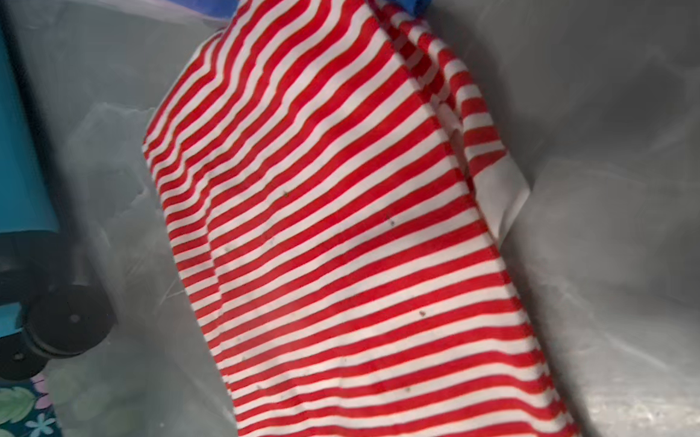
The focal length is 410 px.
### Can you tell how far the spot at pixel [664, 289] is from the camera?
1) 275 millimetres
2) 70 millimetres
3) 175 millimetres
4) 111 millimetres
4)

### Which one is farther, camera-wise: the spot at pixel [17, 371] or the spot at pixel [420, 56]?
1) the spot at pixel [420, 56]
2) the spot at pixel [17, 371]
2)

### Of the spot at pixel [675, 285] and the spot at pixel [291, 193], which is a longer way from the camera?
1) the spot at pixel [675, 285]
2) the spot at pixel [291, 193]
2)

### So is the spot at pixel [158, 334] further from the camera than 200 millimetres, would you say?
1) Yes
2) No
1)

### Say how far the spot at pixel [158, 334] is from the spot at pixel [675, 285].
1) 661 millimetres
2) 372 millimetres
2)

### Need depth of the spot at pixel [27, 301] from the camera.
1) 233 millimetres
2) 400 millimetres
2)

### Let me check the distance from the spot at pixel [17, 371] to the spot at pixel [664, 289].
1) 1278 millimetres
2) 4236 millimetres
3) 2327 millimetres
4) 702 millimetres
4)

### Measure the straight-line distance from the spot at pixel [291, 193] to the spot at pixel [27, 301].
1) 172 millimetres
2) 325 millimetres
2)

